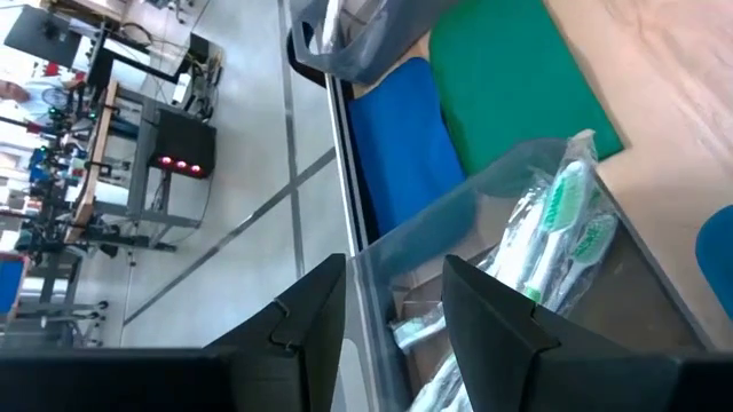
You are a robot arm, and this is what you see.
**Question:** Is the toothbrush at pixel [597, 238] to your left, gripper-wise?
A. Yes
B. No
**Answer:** B

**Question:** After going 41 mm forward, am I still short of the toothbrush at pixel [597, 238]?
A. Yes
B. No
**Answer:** A

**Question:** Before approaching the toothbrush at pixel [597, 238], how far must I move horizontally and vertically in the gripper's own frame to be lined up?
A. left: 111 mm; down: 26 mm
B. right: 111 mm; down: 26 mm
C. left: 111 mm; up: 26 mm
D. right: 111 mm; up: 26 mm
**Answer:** B

